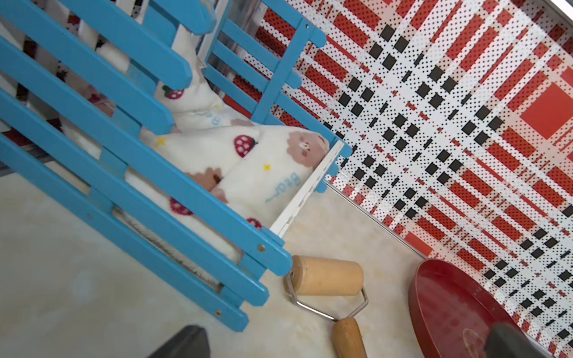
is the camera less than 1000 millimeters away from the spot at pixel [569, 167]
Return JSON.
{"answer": true}
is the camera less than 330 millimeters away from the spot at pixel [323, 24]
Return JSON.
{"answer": false}
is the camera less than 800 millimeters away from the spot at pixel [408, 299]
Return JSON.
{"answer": true}
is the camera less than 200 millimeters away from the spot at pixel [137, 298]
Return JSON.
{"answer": false}
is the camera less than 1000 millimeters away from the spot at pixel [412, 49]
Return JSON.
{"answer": true}
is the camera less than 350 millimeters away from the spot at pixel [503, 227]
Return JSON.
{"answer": false}
